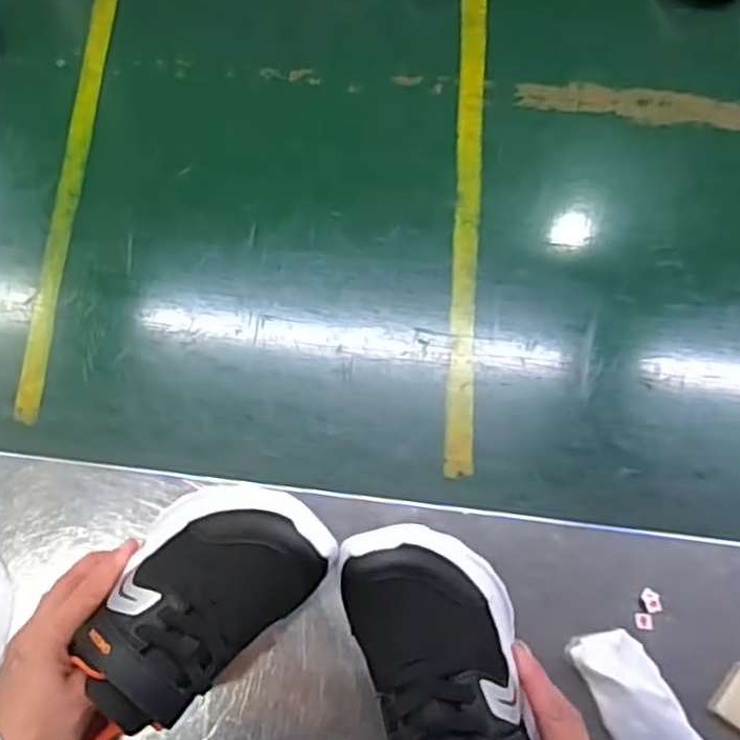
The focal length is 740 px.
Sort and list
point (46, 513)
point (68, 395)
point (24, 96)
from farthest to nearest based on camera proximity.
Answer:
point (24, 96) → point (68, 395) → point (46, 513)

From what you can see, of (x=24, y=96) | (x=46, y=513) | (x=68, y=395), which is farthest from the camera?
(x=24, y=96)

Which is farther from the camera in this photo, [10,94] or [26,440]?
[10,94]

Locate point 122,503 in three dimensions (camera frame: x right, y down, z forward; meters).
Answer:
(-0.185, 0.100, 0.528)

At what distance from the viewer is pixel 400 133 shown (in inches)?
26.28

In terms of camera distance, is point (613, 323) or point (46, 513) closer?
point (46, 513)

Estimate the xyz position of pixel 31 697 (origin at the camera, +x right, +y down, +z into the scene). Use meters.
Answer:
(-0.184, 0.178, 0.375)

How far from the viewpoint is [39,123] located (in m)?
0.63

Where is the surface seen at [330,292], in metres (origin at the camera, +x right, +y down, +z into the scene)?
(-0.037, -0.064, 0.619)

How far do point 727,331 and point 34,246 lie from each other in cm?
57.7

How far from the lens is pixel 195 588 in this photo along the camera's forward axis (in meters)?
0.40

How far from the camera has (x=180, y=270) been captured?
2.001 feet

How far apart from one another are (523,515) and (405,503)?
0.09 metres

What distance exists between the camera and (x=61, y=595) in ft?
1.36

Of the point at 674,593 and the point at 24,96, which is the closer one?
the point at 674,593

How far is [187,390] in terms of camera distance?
582mm

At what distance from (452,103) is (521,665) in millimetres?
469

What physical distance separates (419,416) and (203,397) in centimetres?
17.2

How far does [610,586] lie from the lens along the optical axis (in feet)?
1.83

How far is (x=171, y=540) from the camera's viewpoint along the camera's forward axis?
41.6 centimetres

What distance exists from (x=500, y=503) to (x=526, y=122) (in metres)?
0.34

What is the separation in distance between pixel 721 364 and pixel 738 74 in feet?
0.90

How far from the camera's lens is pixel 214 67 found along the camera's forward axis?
0.67m
